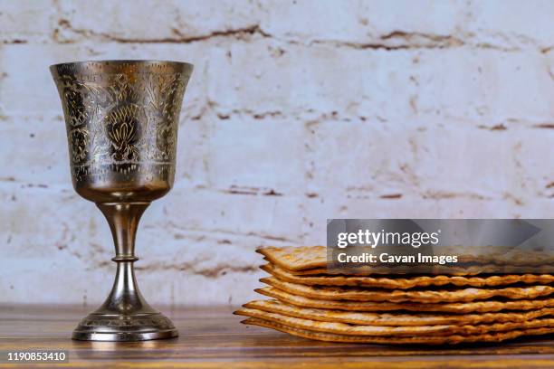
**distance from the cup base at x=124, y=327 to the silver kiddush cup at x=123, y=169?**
approximately 3.1 inches

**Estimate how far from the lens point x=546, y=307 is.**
approximately 25.3 inches

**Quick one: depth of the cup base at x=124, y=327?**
approximately 25.8 inches

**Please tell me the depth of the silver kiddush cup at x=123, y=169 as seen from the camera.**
approximately 25.8 inches

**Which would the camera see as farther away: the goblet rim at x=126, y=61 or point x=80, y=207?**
point x=80, y=207

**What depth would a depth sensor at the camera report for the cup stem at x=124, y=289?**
approximately 26.4 inches

